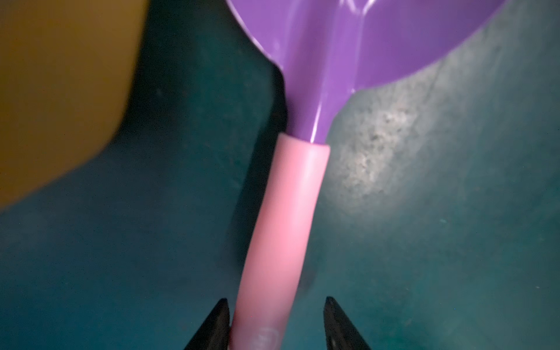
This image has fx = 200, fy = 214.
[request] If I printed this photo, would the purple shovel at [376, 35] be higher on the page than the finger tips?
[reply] yes
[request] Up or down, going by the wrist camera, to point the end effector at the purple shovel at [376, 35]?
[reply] up
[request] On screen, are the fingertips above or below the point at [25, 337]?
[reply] above
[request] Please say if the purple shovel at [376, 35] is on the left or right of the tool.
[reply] right
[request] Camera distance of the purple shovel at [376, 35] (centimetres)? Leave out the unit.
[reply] 5.2
